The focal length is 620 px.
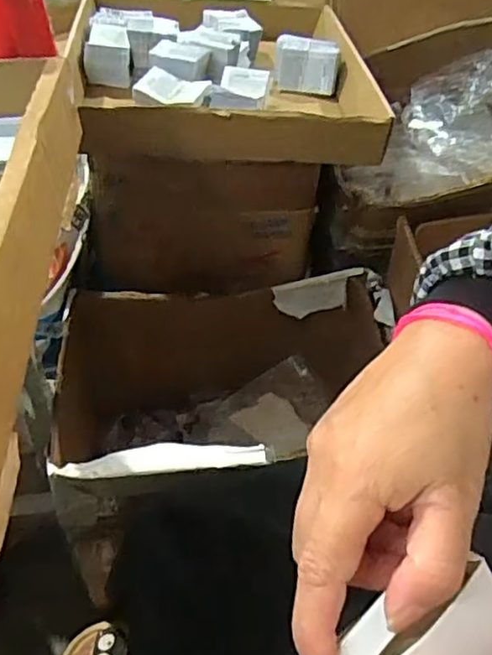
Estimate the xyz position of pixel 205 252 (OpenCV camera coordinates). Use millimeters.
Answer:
(-58, -107, 873)

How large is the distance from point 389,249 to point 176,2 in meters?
0.487

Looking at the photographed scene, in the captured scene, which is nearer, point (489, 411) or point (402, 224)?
point (489, 411)

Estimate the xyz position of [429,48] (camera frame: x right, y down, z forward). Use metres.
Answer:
(0.263, -0.401, 0.868)

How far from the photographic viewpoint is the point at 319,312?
2.974 feet

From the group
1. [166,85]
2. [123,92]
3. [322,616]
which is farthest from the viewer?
[123,92]

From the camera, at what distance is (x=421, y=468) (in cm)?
24.0

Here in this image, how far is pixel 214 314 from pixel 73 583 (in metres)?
0.449

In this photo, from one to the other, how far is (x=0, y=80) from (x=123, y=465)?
41.7 cm

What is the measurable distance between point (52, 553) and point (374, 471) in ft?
2.673

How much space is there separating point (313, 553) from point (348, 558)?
13 millimetres

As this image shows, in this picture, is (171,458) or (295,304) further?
(295,304)

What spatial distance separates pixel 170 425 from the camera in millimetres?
1013

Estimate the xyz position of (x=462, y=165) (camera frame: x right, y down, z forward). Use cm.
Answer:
(28.1, -21.1, 79.8)

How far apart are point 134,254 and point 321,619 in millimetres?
713

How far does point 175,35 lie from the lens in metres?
0.754

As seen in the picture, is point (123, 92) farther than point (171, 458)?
Yes

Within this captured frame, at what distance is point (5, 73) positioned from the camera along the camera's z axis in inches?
14.90

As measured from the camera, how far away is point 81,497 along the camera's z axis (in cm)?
70.6

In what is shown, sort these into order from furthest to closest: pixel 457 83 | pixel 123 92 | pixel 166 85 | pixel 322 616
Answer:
pixel 457 83 → pixel 123 92 → pixel 166 85 → pixel 322 616

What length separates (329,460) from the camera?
0.830 feet

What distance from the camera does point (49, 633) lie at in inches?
35.35

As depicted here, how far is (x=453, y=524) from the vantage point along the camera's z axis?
0.237 m
